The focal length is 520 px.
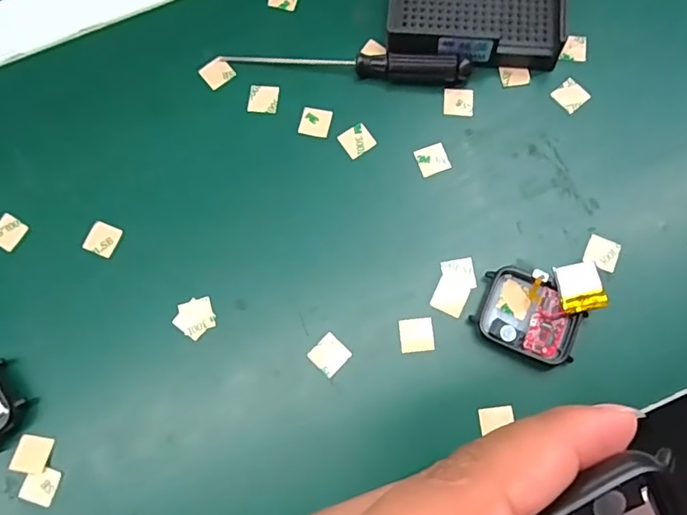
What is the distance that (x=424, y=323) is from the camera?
243mm

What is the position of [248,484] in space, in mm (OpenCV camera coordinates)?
(-42, 101, 234)

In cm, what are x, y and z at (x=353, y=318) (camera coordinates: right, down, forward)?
(0.5, 2.9, 24.7)

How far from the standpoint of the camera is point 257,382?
245 millimetres

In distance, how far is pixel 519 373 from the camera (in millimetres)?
234

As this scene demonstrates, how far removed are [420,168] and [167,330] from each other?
147mm

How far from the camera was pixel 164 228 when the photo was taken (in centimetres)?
26.7

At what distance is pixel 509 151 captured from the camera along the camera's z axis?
0.260 m

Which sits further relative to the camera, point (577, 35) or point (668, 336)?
point (577, 35)

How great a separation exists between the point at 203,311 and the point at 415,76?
15.9cm

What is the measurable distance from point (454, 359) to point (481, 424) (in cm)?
3.1

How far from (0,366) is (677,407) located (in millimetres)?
474

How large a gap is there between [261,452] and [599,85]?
24.8 cm

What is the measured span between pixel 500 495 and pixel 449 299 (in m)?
0.153

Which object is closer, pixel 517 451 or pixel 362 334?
pixel 517 451

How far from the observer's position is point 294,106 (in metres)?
0.277

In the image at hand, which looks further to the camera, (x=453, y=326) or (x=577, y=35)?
(x=577, y=35)

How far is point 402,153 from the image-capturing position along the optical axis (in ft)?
0.870

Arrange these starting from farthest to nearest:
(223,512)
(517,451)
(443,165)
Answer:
(443,165) → (223,512) → (517,451)

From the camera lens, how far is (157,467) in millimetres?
241

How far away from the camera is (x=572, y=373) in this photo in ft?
0.751

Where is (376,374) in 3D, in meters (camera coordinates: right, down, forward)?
(0.015, 0.054, 0.239)

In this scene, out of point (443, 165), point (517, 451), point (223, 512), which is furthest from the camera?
point (443, 165)
